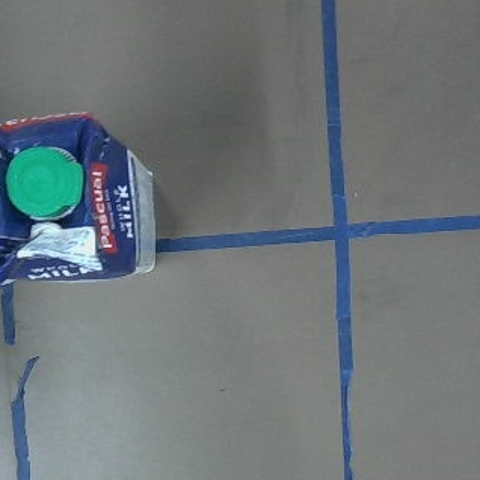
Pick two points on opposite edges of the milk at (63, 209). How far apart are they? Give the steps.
True span ≈ 7.6 cm
Edges: (58, 117), (67, 281)
Apparent span = √((67 - 58)² + (281 - 117)²) = 164 px
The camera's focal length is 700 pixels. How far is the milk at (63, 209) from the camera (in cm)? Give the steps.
Distance = focal length × true span / apparent span = 700 × 7.6 / 164 = 32.4 cm
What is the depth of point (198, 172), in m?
0.50
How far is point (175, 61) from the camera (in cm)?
49.6
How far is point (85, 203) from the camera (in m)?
0.32
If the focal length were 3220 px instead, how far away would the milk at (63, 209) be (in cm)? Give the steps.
Distance = focal length × true span / apparent span = 3220 × 7.6 / 164 = 149.2 cm
